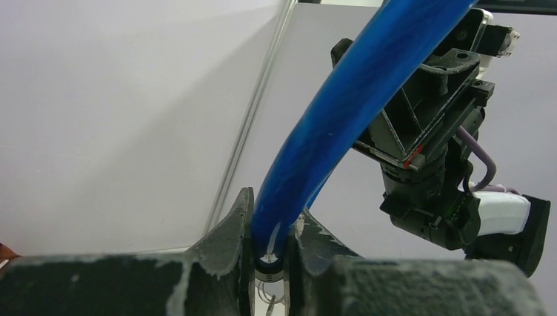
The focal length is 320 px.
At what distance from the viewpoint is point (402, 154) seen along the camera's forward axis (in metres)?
0.207

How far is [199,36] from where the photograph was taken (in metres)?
0.881

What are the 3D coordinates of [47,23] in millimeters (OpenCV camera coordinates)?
(-433, -253, 587)

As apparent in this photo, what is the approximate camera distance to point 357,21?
1027 millimetres

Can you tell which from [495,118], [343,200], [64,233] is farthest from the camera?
[343,200]

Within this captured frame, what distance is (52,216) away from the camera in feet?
2.281

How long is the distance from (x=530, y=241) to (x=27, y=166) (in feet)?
2.835

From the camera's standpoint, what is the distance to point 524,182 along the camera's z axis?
73.7 centimetres

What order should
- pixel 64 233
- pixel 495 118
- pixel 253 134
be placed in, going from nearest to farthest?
1. pixel 64 233
2. pixel 495 118
3. pixel 253 134

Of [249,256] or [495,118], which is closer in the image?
[249,256]

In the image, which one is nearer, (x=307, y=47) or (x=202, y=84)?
(x=202, y=84)

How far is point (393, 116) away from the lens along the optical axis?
0.213 m

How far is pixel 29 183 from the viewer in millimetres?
639

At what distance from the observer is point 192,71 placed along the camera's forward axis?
901 mm

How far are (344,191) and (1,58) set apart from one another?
82.8 centimetres

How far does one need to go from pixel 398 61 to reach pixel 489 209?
349 mm

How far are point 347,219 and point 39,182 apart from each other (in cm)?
75.4

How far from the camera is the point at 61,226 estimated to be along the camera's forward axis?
71.7 cm

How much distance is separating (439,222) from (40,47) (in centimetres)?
71.7

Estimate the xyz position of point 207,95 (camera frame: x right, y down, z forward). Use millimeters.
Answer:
(-217, -190, 968)

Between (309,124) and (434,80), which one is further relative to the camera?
(434,80)

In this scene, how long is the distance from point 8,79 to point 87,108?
150 millimetres

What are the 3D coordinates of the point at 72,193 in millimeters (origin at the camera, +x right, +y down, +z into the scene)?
(-468, 80, 719)
